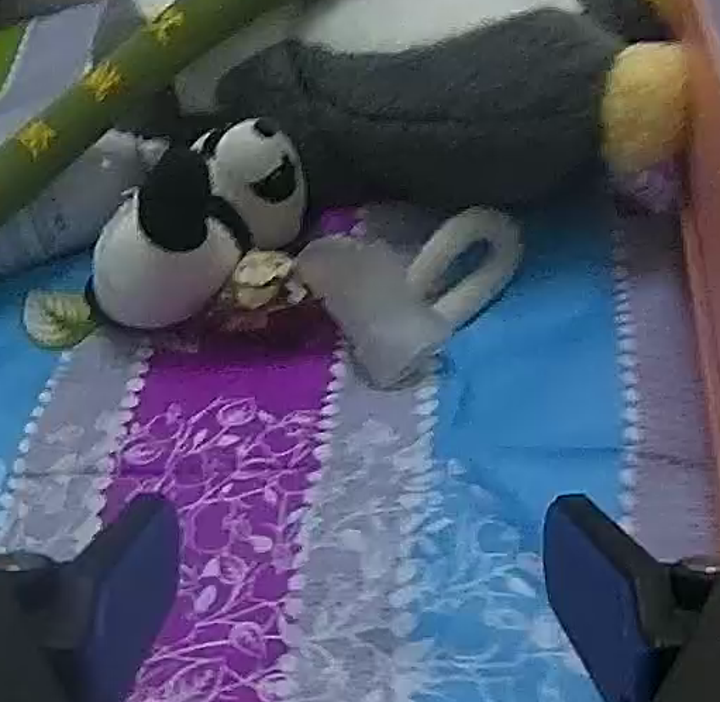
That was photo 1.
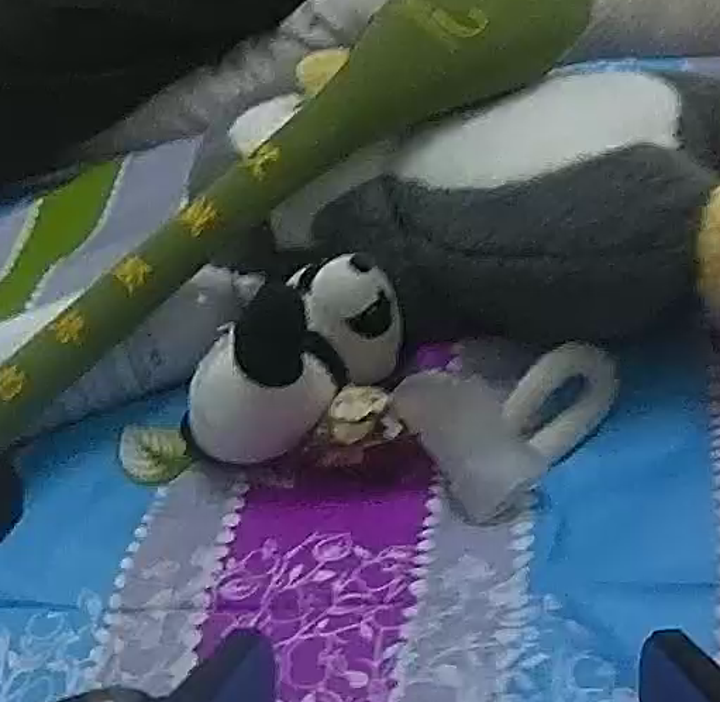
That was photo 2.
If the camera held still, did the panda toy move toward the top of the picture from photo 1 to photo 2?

No.

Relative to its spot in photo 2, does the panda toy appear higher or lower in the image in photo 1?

Higher.

